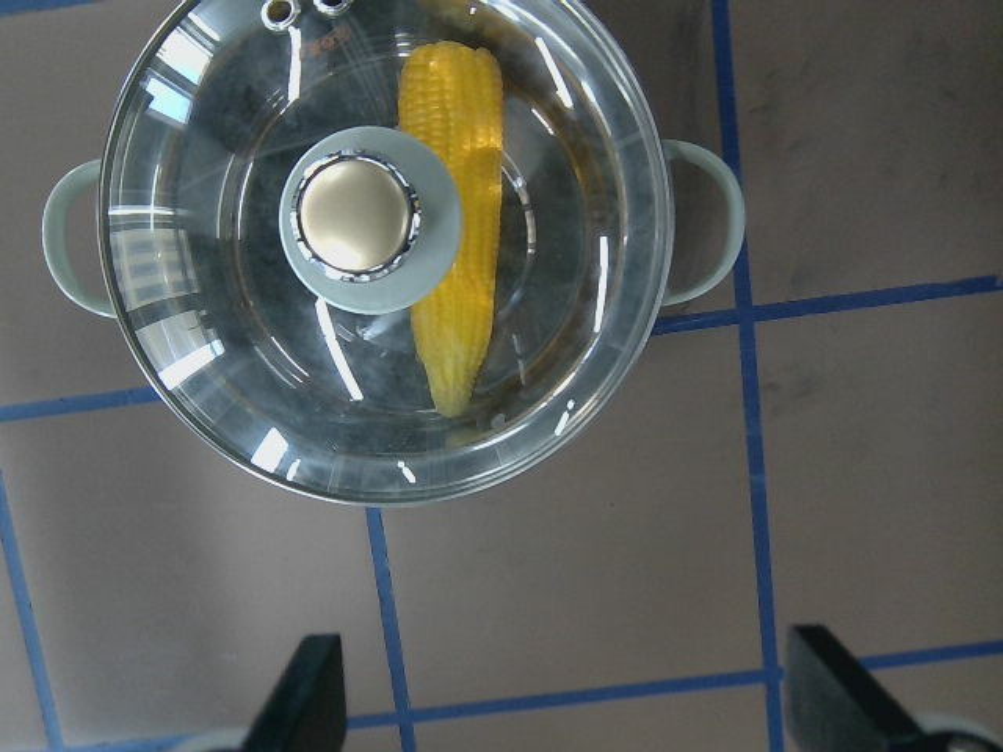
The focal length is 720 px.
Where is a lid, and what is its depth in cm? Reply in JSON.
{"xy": [287, 227], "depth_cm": 26.5}
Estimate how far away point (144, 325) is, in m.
0.309
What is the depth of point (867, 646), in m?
0.470
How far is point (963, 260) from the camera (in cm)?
43.5
